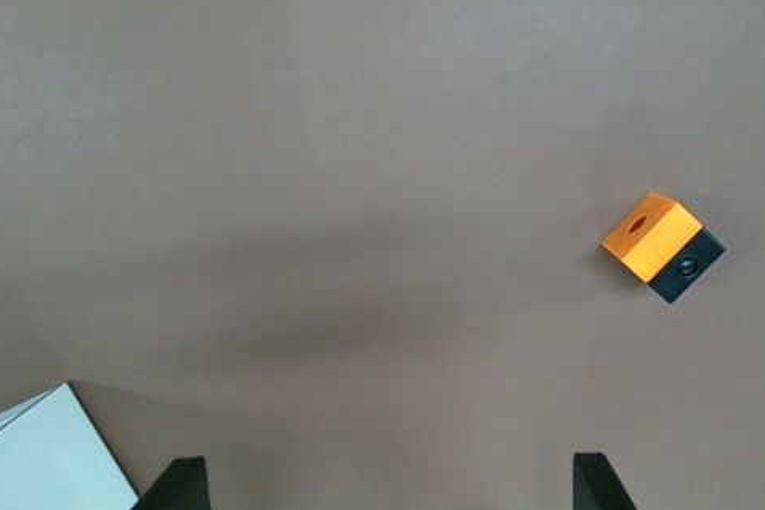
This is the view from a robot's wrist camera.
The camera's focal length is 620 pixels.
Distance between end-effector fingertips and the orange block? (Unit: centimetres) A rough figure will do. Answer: ~44 cm.
